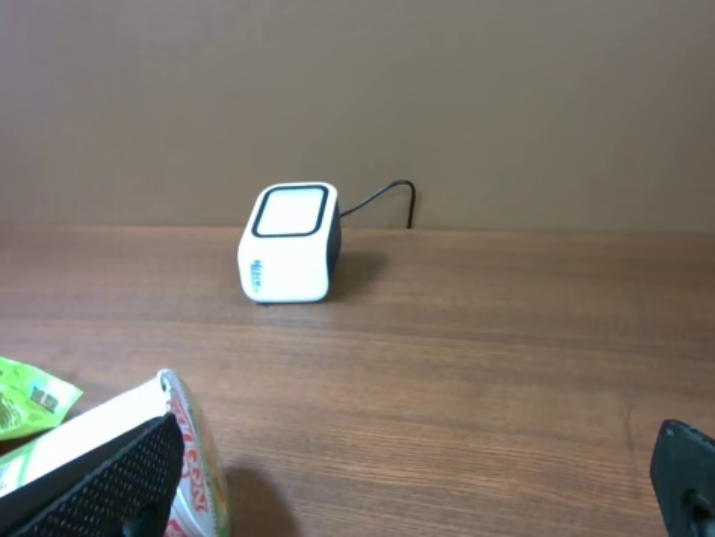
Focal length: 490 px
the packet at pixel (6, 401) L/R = Left.
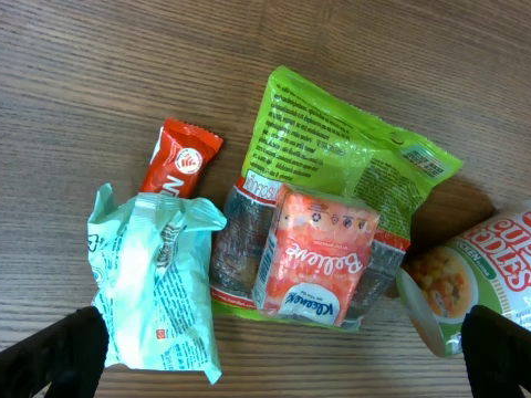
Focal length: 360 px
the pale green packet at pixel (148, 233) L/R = Left.
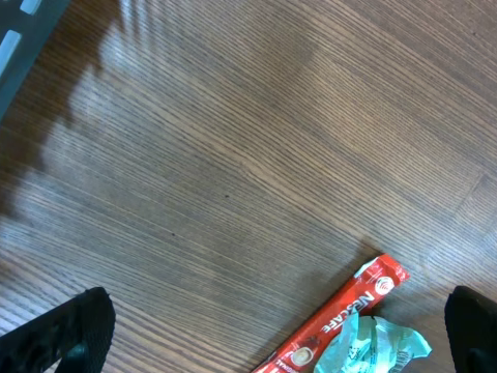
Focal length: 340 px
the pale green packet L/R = Right.
